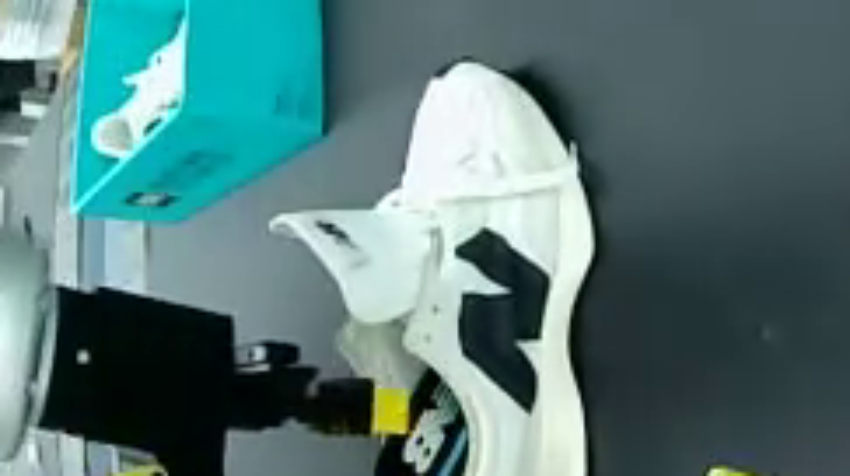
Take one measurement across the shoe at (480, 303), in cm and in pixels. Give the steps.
Real size ≈ 14.5 cm
Endpoints: (339, 346), (587, 271)
Apparent size = √((587 - 339)² + (346 - 271)²) = 259 px
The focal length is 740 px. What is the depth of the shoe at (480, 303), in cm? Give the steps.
Distance = focal length × real size / apparent size = 740 × 14.5 / 259 = 41.4 cm
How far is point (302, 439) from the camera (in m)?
0.635
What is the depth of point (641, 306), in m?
0.391
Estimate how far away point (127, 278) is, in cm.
104.4
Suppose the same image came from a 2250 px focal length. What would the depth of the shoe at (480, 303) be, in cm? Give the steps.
Distance = focal length × real size / apparent size = 2250 × 14.5 / 259 = 126.0 cm
